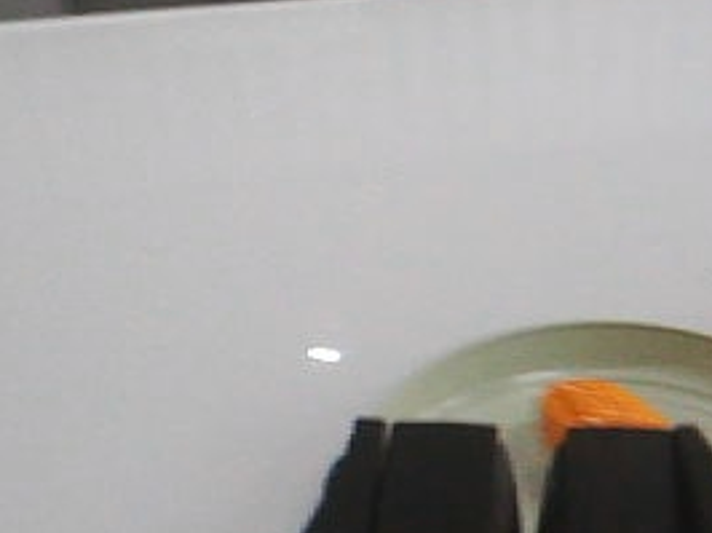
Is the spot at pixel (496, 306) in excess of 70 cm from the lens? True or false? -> False
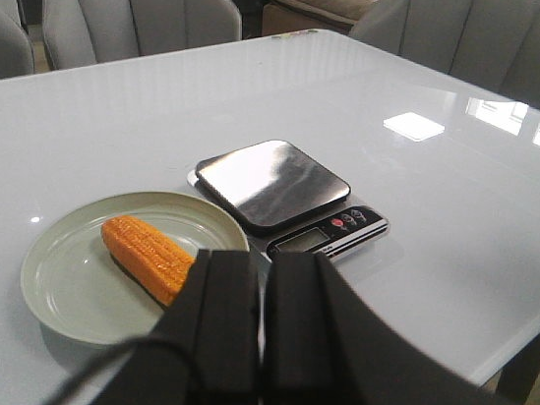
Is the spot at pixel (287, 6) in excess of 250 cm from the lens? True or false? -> False
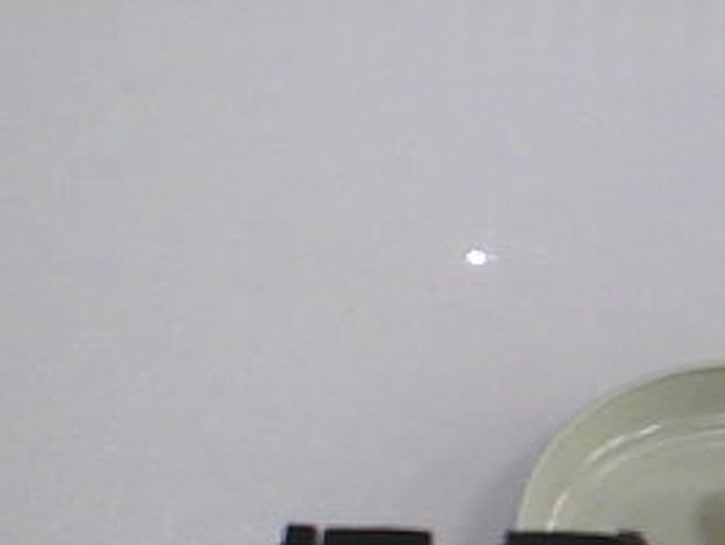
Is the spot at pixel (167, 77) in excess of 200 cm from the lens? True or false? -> False
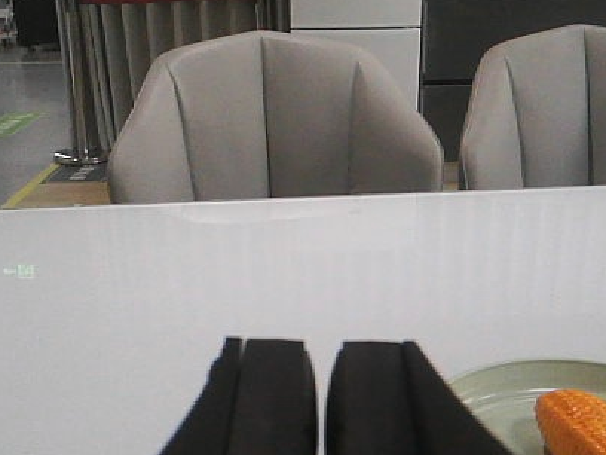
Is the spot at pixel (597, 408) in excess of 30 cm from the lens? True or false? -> True
